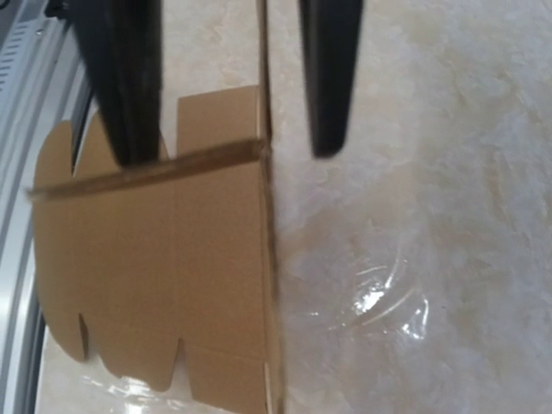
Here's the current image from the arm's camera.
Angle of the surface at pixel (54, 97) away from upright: 89°
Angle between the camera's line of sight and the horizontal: 67°
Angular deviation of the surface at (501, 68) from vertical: 90°
